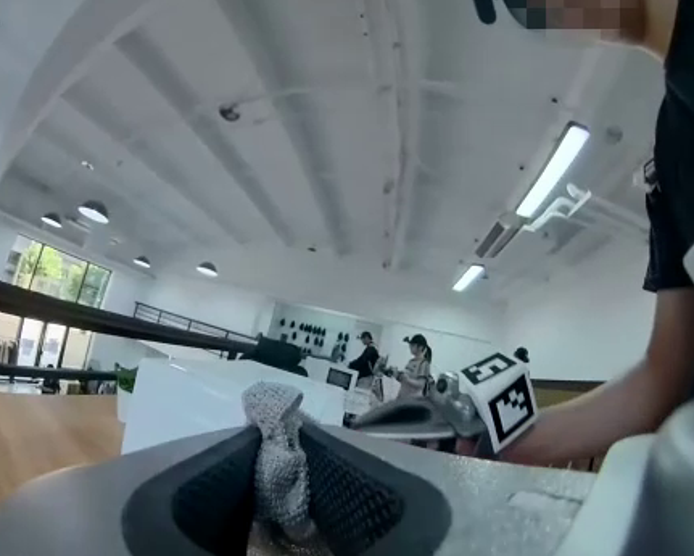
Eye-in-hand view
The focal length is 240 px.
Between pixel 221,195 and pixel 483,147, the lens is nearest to pixel 483,147.
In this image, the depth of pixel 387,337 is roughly 6.06 m.
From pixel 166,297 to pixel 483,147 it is 8.09 m.
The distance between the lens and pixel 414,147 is 2.76 m.
